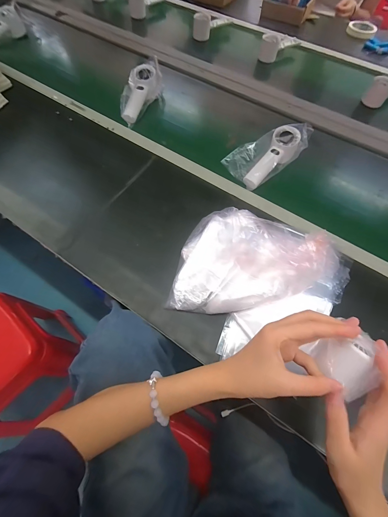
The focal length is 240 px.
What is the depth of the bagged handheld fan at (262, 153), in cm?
52.8
